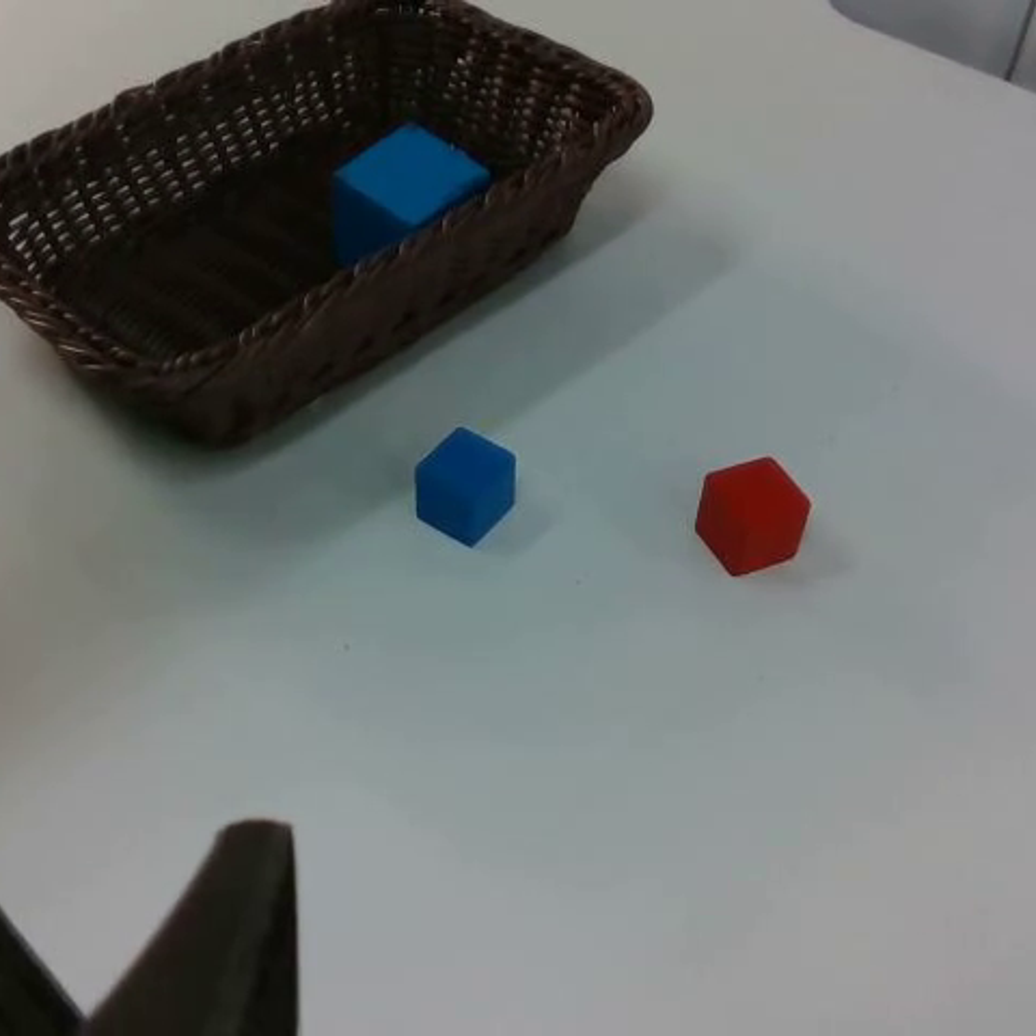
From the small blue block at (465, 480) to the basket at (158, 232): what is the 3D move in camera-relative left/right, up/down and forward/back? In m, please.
0.137 m left / 0.129 m up / 0.141 m forward
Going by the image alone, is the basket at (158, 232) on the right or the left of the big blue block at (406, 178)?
left
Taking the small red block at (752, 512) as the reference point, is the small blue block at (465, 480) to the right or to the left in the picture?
left
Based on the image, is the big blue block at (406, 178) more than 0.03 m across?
yes
